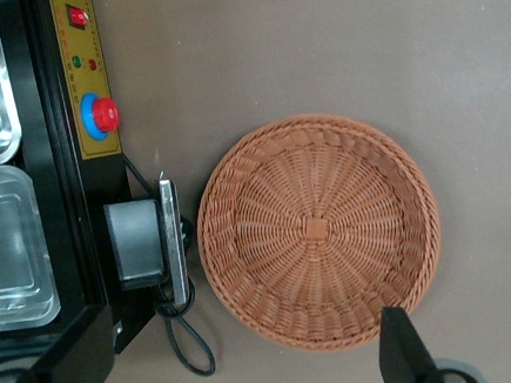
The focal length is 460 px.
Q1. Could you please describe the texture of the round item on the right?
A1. It has a woven wicker texture, with strands radiating out from a small square at the centre.

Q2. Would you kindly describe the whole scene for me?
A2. A round, brown wicker basket sits empty on a plain greyish-beige surface. To the left is a black machine with a yellow control panel, a red push button on a blue ring, and clear plastic containers on top. A dark cable hangs beside the machine, and dark gripper fingers show at the bottom edge.

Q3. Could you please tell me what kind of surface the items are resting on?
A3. A plain, smooth greyish-beige surface.

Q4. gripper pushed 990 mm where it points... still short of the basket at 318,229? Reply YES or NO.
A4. NO

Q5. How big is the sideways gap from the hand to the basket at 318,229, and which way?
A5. 59 mm to the right

